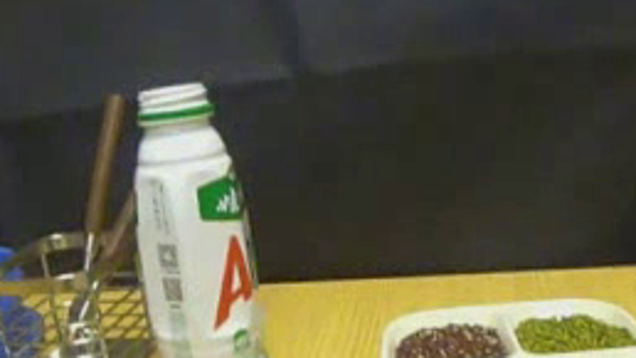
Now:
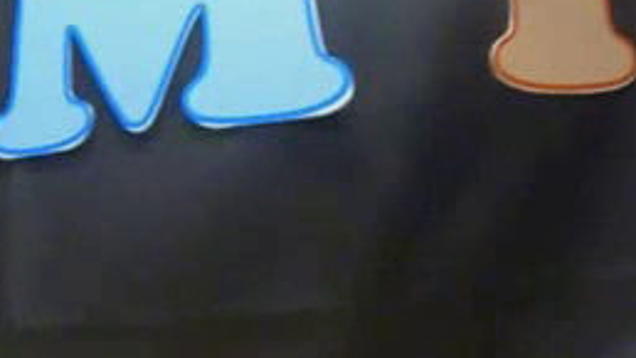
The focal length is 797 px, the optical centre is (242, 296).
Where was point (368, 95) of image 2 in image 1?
out of view
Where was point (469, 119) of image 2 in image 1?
out of view
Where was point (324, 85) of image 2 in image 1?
out of view
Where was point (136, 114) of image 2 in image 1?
out of view
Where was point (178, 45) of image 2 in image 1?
out of view
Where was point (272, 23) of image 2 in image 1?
out of view
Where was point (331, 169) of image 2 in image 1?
out of view
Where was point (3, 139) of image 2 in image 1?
out of view
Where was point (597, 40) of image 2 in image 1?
out of view
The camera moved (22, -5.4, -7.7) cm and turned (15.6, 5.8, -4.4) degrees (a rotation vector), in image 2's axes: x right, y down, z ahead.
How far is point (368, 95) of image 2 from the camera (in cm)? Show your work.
Same point in image 1: out of view, so can't triangulate
Estimated depth: about 67.0 cm
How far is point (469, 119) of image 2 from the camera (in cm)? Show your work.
Same point in image 1: out of view, so can't triangulate
Estimated depth: about 66.1 cm
